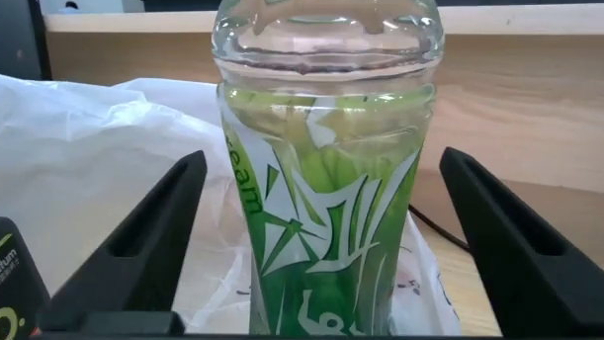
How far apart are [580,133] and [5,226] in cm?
43.6

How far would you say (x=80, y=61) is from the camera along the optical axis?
47.1 centimetres

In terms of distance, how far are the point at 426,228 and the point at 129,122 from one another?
23.7 centimetres

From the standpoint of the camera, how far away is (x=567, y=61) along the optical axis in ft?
0.961

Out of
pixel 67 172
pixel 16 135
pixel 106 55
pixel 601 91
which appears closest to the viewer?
pixel 16 135

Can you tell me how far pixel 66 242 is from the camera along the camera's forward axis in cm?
19.2

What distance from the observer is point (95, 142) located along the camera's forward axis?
0.550 feet

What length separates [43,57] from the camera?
0.361 meters

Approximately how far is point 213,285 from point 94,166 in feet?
0.337

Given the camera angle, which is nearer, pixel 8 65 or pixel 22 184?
pixel 22 184

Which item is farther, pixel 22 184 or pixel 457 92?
pixel 457 92

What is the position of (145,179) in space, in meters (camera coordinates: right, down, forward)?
(-0.098, 0.006, 0.200)

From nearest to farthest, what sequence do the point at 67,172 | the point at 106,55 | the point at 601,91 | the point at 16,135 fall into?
the point at 16,135 → the point at 67,172 → the point at 601,91 → the point at 106,55

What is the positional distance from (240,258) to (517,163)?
305mm

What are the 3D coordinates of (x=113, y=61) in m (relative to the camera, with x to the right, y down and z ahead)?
(-0.267, -0.153, 0.454)

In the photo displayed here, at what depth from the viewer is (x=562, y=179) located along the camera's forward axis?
331 millimetres

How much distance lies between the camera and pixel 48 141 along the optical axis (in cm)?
15.5

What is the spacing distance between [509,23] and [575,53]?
11.6 cm

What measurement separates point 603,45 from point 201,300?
1.271ft

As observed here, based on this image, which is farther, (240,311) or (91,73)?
(91,73)

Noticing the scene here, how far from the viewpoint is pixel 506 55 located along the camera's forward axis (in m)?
0.308

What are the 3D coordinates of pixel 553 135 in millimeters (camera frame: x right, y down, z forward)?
(252, -34, 321)

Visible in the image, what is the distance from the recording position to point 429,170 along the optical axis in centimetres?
37.2
